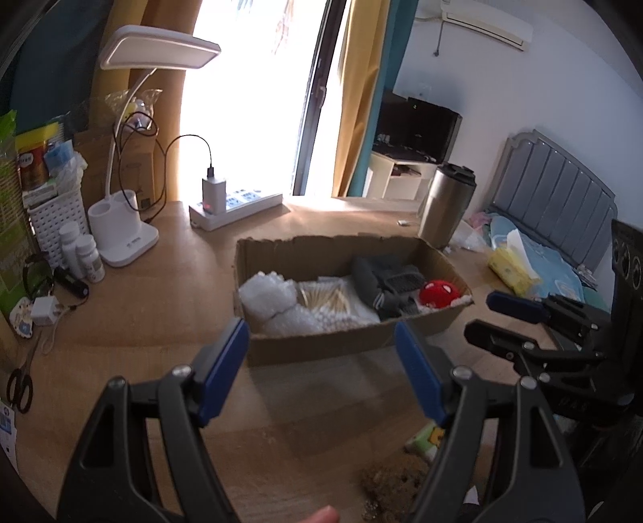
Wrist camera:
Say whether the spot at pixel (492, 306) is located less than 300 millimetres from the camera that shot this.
Yep
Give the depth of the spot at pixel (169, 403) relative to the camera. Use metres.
0.06 metres
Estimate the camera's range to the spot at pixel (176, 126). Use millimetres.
407 millimetres
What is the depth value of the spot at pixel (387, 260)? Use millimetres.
331 millimetres
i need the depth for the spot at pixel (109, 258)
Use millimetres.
257 millimetres
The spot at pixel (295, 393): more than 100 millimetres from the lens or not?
Yep
